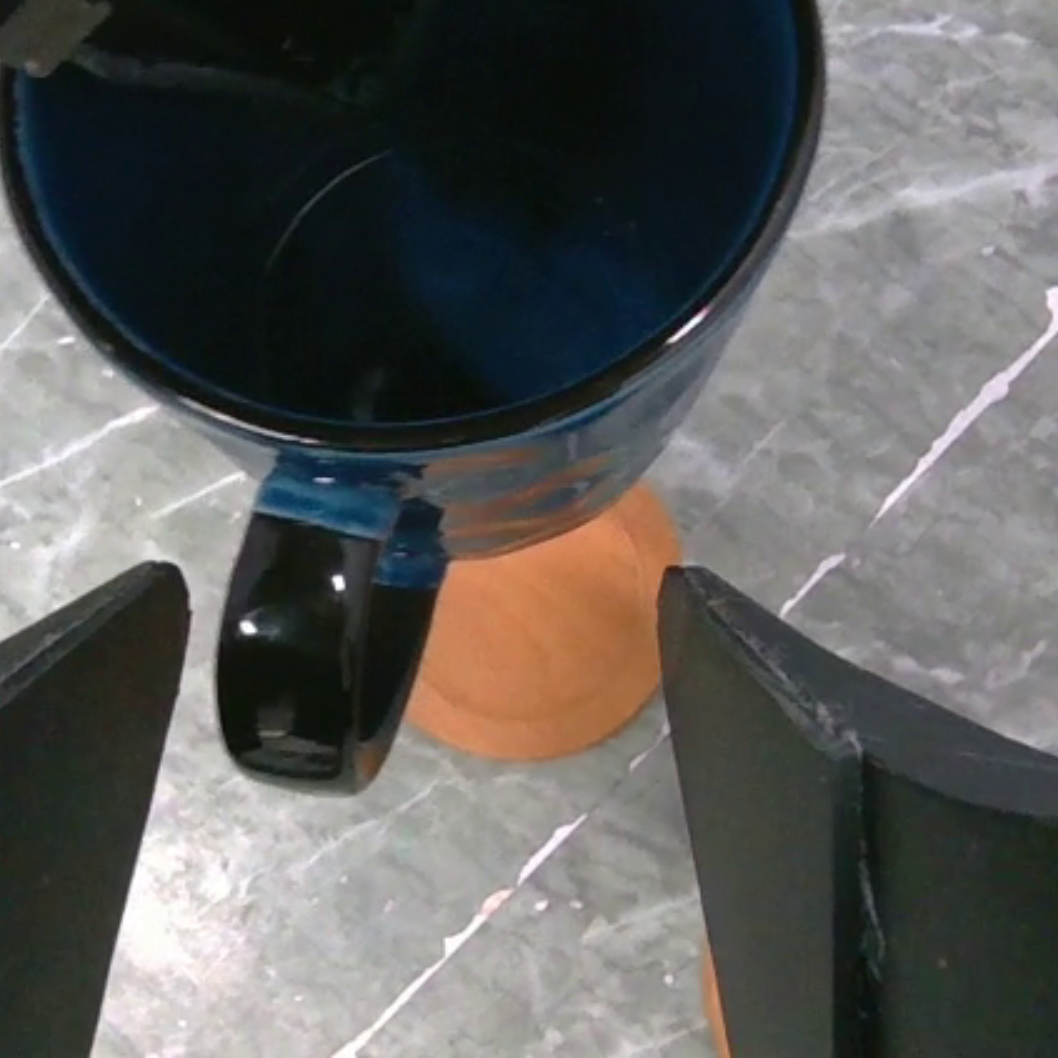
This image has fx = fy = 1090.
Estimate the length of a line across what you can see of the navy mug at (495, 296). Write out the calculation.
Real size ≈ 6.6 cm
Endpoints: (190, 419), (805, 172)
Apparent size = sqrt((805 - 190)^2 + (419 - 172)^2) = 663 px
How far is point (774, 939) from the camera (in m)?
0.092
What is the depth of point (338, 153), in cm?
16.8
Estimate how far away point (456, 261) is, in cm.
16.9
